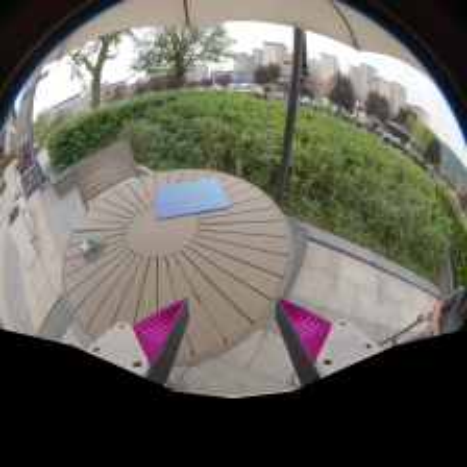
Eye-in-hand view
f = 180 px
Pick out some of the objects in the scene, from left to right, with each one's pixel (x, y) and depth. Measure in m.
1. small green object: [92, 244], 0.442 m
2. brown wooden chair: [113, 163], 0.993 m
3. blue rectangular board: [205, 194], 0.671 m
4. green hedge: [342, 180], 1.452 m

